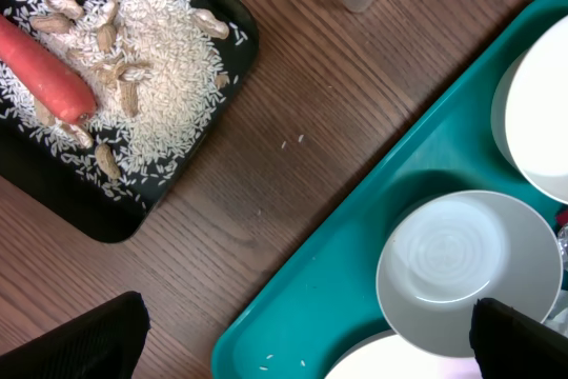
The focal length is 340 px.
[request] Distance from the jaw tips to the bowl at (471, 251) along the approach axis? Tell me briefly.
[reply] 5.7 inches or so.
[request] Figure out the distance from the fingertips to the teal tray at (312, 314). Answer in a sentence.
[reply] I'd put it at 8.0 inches.
[request] Determine if the end effector, advanced 3.2 inches along its pointing direction, would still be short of the black tray at (106, 219).
[reply] yep
[request] Left or right of the claw is the carrot at (55, 84)? Tell me briefly.
[reply] Easy: left.
[request] Given the gripper's current pointing direction, how far ahead of the fingertips is the carrot at (55, 84)? Tell me briefly.
[reply] Around 6.4 inches forward.
[request] Should the hand be moved left or right to match up with the bowl at (471, 251)? Tell me briefly.
[reply] Right!
[request] camera view, up or down, to get the fingers pointed at the carrot at (55, 84)
Answer in a sentence.
[reply] That's a move up.
[request] how far sideways is the black tray at (106, 219) from the tool tip
Tell me briefly.
[reply] Probably 6.2 inches left.
